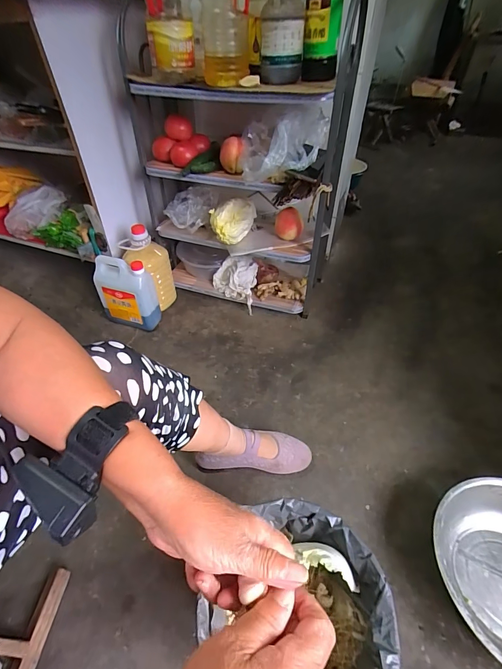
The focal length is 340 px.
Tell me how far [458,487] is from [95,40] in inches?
49.45

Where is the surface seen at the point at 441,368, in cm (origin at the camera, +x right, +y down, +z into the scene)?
(50.5, 8.9, 90.9)

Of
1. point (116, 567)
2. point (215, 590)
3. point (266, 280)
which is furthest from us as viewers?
point (266, 280)

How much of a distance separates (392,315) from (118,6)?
3.520ft

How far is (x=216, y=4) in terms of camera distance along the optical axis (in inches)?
25.60

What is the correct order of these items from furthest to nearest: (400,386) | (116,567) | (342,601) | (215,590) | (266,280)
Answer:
(266,280)
(400,386)
(116,567)
(342,601)
(215,590)

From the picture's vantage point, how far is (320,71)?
2.368ft

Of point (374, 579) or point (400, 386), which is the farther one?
point (400, 386)

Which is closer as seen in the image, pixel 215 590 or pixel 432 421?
pixel 215 590

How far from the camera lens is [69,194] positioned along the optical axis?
1203 millimetres

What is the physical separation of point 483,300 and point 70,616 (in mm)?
1274

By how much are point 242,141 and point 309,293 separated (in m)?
0.47

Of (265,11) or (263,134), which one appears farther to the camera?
(263,134)

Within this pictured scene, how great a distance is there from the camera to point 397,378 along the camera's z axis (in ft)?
2.87

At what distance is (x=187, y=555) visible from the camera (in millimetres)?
233

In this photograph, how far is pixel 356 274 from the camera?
1142 mm

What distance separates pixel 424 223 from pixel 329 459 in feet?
3.60

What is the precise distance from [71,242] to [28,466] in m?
0.95

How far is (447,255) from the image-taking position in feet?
4.13

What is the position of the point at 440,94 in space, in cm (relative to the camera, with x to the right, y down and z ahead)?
(99.5, -126.3, 177.7)

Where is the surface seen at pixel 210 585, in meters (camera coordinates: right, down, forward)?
(-0.030, 0.185, 0.248)

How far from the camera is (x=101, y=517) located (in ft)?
2.09

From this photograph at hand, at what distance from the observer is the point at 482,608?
557mm
